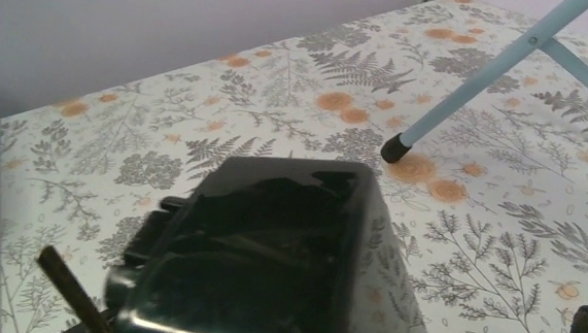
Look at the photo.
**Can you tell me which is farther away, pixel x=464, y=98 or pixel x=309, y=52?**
pixel x=309, y=52

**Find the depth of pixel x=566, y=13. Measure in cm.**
25.4 centimetres

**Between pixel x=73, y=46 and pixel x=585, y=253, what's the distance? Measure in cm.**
60.7 centimetres

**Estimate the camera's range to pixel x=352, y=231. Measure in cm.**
6.1 centimetres

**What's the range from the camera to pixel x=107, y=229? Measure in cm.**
36.6 centimetres

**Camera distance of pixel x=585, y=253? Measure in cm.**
28.2 centimetres

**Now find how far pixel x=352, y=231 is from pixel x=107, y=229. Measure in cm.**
34.4 centimetres

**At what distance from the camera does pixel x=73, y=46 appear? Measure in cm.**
59.4 centimetres

